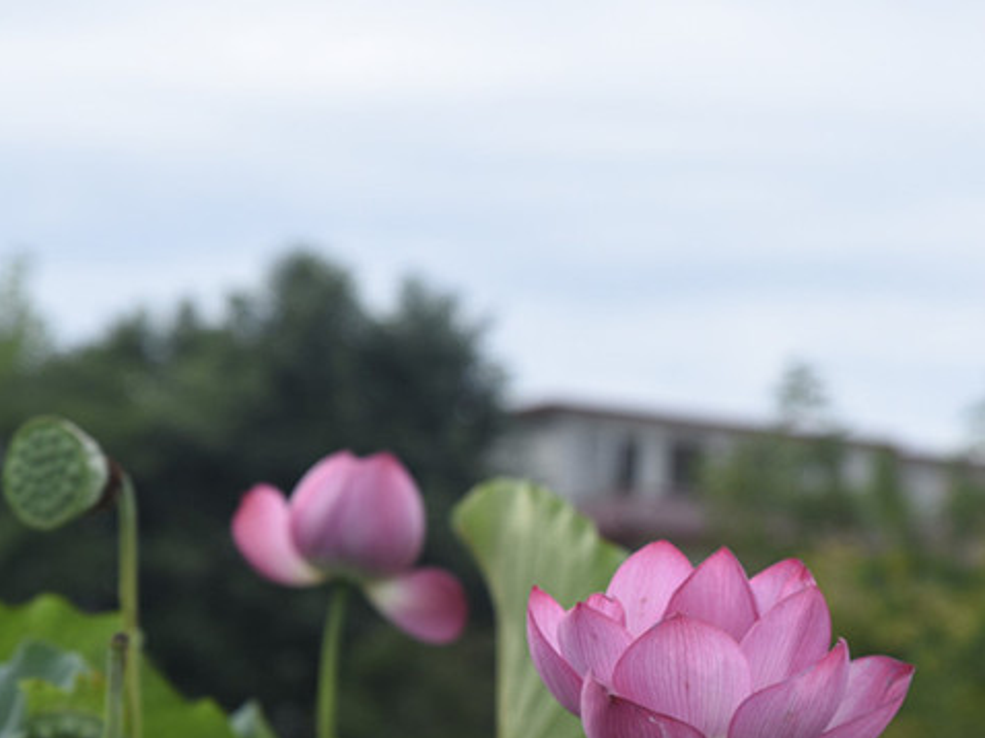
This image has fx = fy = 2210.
(1) Which is nearest the camera out of the blurred pink lotus flower located at (709, 668) and the large green lotus leaf located at (165, 732)?
Solution: the blurred pink lotus flower
(2) Tell me the distance from the viewpoint to the green lotus stem located at (134, 646).
Solution: about 4.2 ft
(3) I need the actual distance from the large green lotus leaf located at (165, 732) to the blurred pink lotus flower located at (709, 668), not the on-screen one.
Solution: about 2.1 ft
